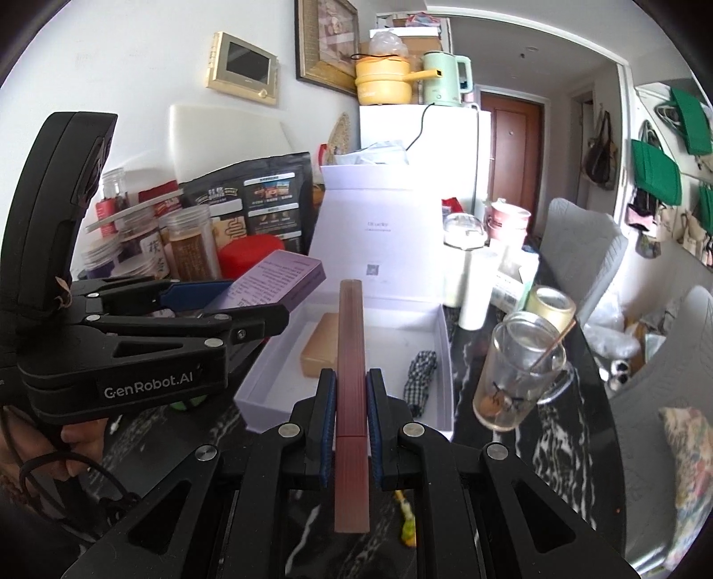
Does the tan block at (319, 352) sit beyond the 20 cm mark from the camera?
Yes.
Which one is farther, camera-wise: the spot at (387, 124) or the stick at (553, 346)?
The spot at (387, 124).
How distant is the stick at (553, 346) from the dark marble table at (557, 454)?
13.6 cm.
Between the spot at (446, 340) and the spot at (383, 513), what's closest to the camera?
The spot at (383, 513).
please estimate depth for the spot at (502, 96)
241.6 cm.
